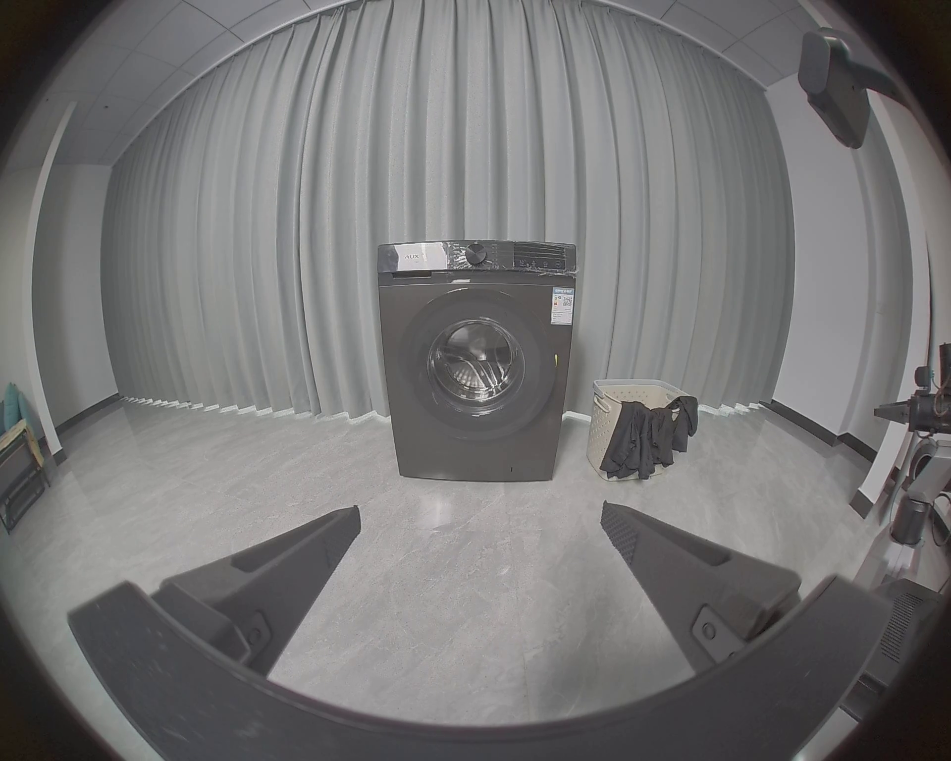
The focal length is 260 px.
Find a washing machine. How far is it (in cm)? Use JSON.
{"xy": [477, 318], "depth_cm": 73.9}
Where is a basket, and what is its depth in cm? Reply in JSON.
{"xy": [655, 395], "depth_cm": 103.3}
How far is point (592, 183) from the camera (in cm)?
106.4
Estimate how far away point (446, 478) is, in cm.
94.0
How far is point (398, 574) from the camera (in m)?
0.58
